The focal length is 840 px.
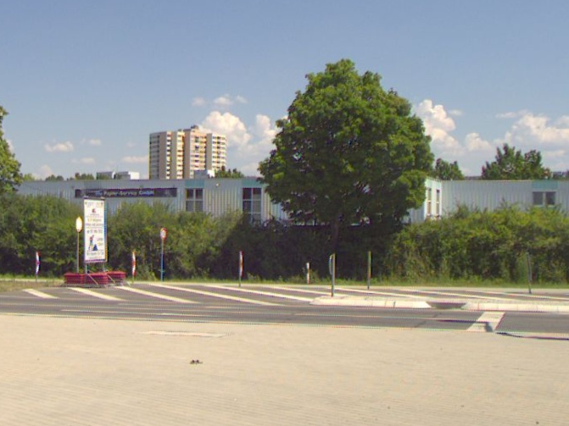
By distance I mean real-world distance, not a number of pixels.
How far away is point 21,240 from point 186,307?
31852mm

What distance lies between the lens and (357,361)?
1006 cm

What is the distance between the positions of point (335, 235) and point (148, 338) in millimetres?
34866

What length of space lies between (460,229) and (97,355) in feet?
122

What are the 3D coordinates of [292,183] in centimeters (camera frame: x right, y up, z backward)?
(31, 148, -4502)

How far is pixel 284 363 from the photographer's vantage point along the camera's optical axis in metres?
9.57

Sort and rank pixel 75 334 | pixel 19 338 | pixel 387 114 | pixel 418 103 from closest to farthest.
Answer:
pixel 19 338
pixel 75 334
pixel 387 114
pixel 418 103

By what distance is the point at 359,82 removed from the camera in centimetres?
4652

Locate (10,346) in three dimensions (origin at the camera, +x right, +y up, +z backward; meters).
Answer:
(-3.65, -1.74, -10.83)

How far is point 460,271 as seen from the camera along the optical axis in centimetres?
4567

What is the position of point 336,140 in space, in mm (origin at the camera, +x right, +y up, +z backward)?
(2495, 3583, -44699)

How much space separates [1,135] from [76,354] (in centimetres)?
4872

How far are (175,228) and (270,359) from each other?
40253 mm

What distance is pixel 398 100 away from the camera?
151ft

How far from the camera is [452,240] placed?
149 feet

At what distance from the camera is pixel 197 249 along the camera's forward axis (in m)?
48.8

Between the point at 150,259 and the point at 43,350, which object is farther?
the point at 150,259

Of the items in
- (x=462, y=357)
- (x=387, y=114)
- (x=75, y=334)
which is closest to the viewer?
(x=462, y=357)

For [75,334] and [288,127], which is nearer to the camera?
[75,334]

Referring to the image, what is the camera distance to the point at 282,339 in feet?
41.2

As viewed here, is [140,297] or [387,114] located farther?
[387,114]

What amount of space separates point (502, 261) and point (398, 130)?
816 cm

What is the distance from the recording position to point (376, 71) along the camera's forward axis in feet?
155
